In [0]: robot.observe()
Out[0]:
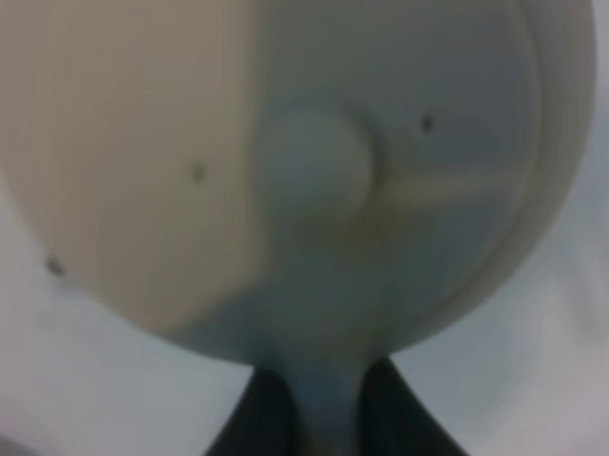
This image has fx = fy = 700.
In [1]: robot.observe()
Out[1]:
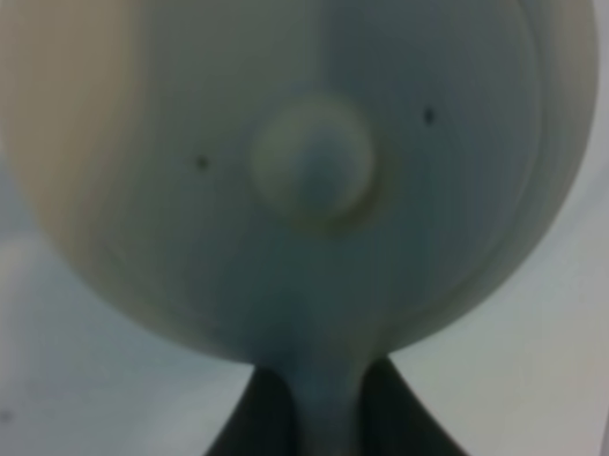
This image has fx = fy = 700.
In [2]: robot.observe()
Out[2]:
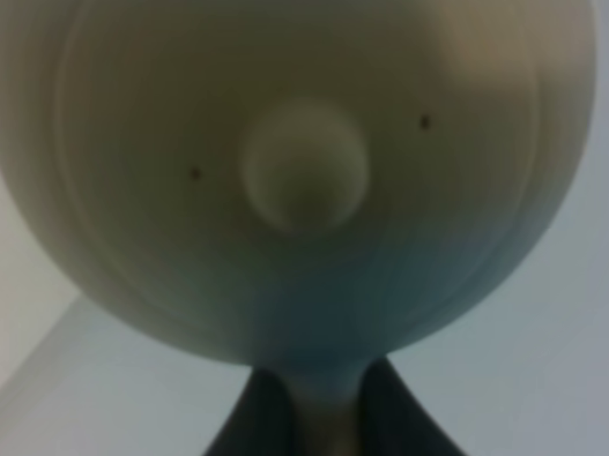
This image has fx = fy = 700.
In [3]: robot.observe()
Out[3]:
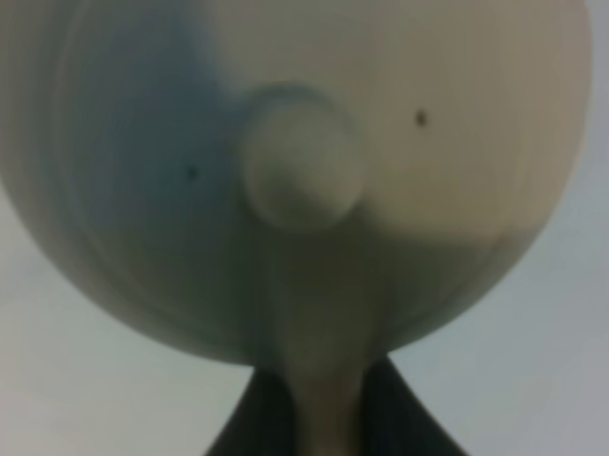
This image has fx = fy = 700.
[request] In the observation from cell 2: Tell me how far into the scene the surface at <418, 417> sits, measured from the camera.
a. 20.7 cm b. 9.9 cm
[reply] b
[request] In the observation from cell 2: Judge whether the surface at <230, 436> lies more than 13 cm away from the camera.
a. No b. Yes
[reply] a
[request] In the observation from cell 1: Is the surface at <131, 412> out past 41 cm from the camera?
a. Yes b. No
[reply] b
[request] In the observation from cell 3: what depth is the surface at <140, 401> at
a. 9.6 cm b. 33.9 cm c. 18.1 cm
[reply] b
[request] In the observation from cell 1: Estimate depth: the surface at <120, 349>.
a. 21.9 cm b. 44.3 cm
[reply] a
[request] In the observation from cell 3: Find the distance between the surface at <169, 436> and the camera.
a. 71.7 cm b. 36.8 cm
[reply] b
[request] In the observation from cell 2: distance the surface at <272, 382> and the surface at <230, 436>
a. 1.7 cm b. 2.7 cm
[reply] a
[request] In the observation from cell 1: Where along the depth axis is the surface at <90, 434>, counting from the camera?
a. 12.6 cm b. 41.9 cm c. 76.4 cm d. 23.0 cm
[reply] d
